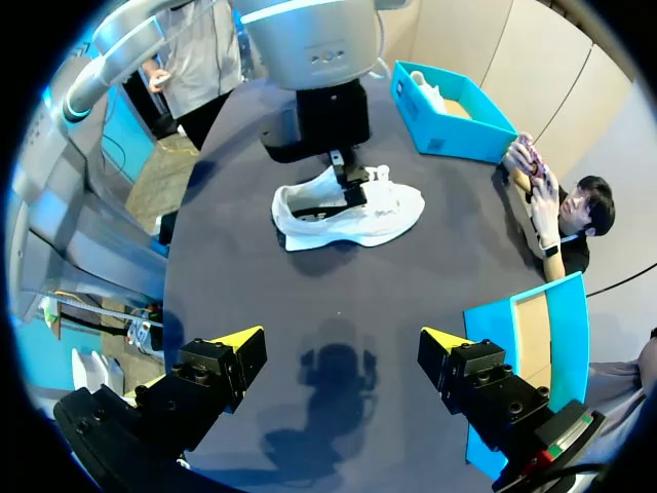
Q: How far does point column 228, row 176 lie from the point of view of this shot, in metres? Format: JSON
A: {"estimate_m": 0.476}
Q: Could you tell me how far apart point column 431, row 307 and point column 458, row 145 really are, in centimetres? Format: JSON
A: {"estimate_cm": 42.7}
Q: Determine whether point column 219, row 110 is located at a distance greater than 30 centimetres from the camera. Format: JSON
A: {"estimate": true}
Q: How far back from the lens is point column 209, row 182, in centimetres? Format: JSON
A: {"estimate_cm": 46.9}
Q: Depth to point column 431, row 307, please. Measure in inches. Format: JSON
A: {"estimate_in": 14.8}
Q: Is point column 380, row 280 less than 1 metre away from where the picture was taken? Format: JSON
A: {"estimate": true}
